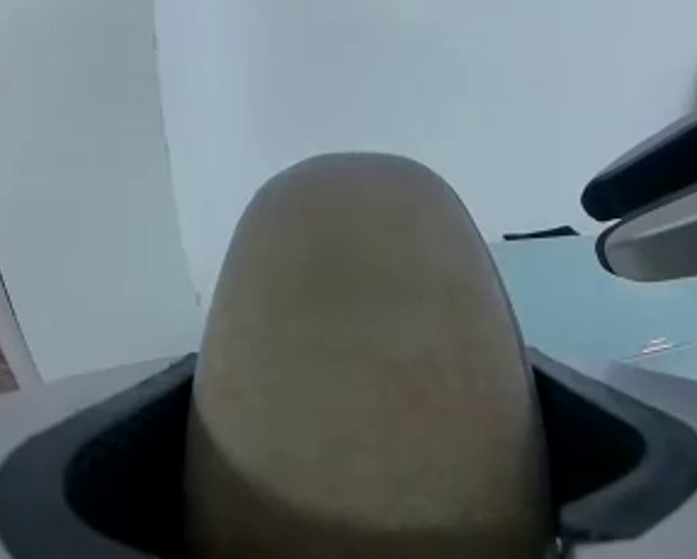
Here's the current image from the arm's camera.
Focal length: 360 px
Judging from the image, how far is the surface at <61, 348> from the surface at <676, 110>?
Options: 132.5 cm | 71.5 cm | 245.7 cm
132.5 cm

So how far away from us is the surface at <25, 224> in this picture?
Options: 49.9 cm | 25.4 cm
49.9 cm

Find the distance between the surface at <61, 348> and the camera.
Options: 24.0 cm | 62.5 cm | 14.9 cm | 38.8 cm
62.5 cm

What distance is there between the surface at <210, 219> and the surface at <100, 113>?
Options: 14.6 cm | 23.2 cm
23.2 cm

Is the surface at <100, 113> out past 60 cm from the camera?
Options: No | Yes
No

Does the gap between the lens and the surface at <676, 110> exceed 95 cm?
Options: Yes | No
No

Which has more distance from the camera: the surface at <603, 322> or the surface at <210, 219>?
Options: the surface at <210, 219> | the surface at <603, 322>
the surface at <210, 219>

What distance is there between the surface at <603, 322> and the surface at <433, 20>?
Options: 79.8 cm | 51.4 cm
51.4 cm

